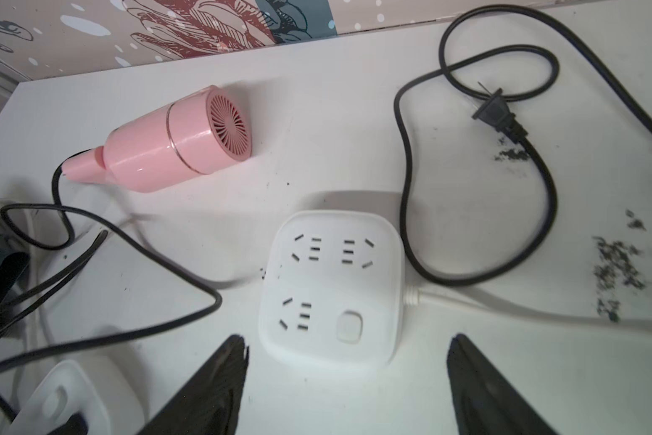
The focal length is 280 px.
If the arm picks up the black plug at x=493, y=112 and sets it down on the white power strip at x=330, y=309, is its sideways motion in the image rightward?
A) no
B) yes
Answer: A
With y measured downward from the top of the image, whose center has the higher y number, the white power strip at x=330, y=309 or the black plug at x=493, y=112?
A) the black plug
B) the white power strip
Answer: B
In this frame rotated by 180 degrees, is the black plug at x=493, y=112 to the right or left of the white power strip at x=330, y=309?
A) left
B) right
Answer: A
